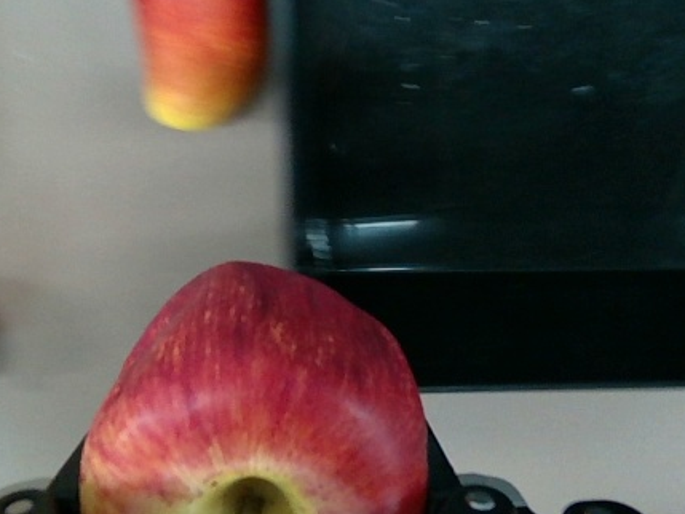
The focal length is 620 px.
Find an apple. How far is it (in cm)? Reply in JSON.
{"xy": [254, 449], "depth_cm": 10.7}
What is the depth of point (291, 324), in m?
0.121
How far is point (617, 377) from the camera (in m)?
0.294
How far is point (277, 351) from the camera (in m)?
0.114
